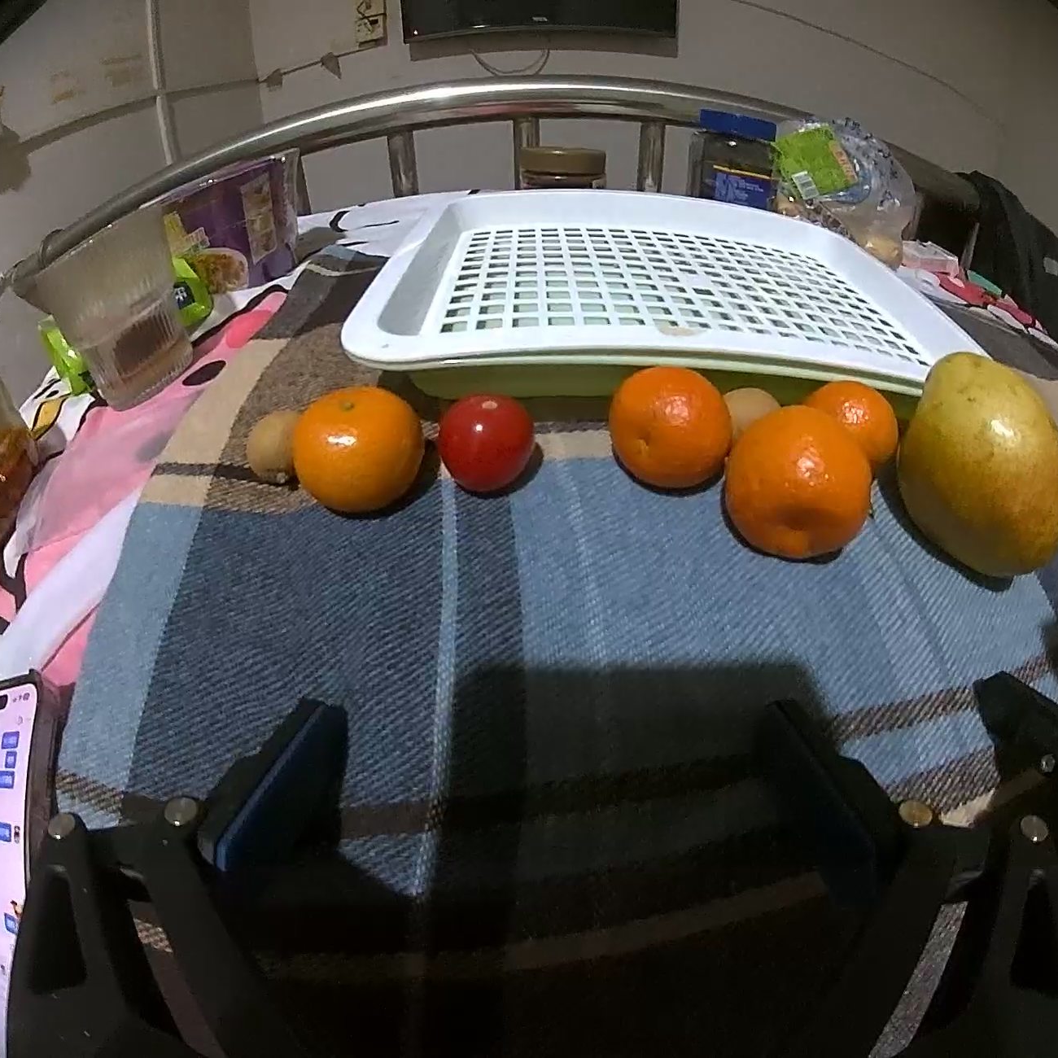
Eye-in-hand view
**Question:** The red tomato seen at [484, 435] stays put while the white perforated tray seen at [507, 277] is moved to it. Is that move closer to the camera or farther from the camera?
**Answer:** Closer.

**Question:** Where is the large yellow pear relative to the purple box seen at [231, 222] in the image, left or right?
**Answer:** Right.

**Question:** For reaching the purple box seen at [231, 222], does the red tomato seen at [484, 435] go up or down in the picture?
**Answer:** Up.

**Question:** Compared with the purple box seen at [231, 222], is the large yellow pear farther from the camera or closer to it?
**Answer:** Closer.

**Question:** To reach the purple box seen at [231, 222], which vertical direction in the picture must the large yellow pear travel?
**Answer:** Up.

